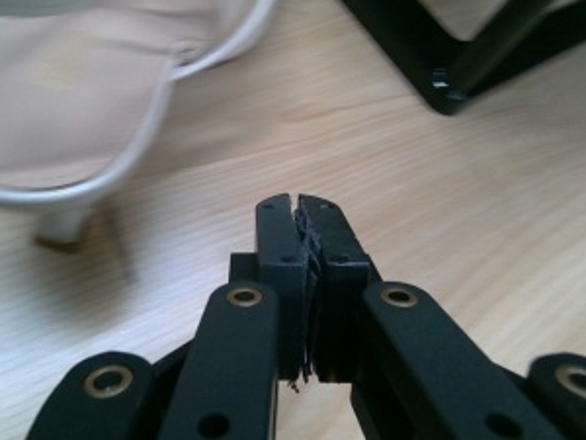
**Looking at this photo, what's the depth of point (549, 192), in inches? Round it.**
Maybe 9in.

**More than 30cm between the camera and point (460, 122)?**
No

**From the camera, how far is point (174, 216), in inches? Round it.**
Roughly 6in from the viewpoint.

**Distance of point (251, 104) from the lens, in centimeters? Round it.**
The depth is 19cm.

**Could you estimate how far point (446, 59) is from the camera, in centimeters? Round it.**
Looks like 23cm.

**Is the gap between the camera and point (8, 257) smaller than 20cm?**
Yes

